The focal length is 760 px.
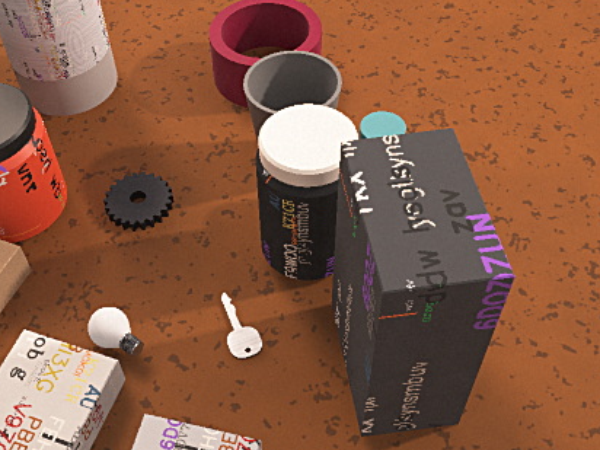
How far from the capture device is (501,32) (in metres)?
0.714

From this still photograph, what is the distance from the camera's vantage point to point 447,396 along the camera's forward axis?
440mm

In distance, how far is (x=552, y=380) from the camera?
49.4cm

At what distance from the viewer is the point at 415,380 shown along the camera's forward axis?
418 millimetres

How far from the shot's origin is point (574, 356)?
1.657ft

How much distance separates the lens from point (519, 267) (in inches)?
21.61

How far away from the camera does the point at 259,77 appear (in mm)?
571

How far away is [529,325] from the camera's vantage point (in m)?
0.519

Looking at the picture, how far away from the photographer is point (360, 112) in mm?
649
